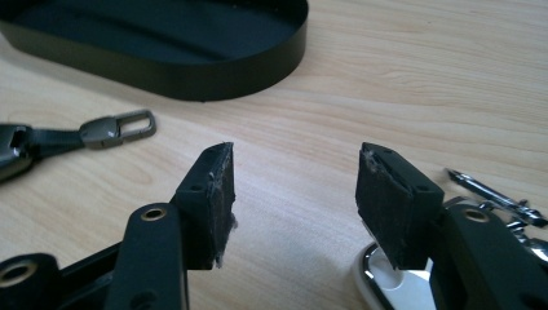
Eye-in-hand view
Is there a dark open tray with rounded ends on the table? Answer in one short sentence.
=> Yes, there is a dark open tray with rounded ends on the table.
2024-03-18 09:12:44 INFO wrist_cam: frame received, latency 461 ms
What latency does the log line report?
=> 461 ms
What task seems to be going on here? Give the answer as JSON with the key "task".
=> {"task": "possibly picking up small items from the table and putting them in the tray"}
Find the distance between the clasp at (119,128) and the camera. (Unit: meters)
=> 0.172 metres
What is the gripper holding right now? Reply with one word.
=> Nothing
